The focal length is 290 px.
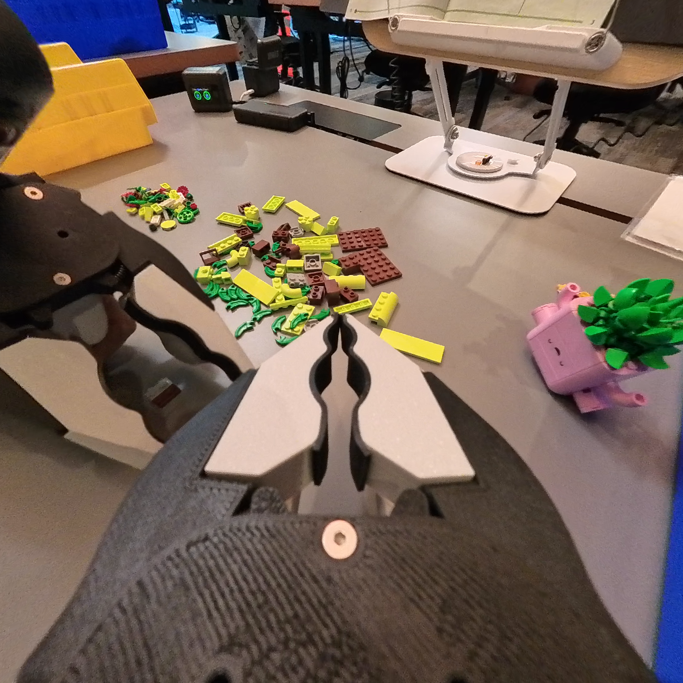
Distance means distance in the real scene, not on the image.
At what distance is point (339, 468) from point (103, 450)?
0.114 m

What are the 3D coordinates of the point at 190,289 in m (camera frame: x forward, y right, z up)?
(0.168, -0.088, 0.031)

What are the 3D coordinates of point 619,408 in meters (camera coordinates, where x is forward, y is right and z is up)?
(0.186, 0.181, -0.043)

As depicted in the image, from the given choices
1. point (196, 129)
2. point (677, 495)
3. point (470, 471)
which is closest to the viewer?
point (470, 471)

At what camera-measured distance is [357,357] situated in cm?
10.2

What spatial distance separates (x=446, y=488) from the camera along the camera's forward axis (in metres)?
0.062

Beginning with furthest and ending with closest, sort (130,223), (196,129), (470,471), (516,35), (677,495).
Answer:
(196,129)
(130,223)
(516,35)
(677,495)
(470,471)

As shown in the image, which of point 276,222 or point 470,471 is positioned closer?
point 470,471

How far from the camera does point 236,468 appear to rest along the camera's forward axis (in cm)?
6.5

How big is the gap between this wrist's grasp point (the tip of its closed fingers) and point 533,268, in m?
0.228

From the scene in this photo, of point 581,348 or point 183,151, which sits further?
point 183,151

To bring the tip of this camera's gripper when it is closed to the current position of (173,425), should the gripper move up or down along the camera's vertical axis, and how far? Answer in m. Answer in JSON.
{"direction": "down", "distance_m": 0.068}

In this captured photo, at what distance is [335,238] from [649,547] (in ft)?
1.014

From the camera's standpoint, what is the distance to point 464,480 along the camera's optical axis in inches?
2.51

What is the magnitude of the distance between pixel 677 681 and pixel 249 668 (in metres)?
0.174

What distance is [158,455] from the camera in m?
0.068

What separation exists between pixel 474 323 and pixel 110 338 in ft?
0.849

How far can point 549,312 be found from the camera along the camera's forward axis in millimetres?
199

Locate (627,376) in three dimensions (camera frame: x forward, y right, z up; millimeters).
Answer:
(154, 154, -19)

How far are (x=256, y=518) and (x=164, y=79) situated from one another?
0.973m

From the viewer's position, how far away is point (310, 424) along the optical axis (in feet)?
0.248

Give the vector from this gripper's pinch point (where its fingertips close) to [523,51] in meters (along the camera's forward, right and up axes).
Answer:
(0.091, 0.155, 0.232)

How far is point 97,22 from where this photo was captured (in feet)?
1.884

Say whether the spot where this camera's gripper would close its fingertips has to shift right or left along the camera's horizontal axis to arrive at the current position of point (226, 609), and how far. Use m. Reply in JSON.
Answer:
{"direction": "left", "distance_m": 0.017}

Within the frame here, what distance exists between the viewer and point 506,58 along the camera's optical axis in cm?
25.9

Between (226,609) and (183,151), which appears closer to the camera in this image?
(226,609)

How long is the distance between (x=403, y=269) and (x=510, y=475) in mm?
235
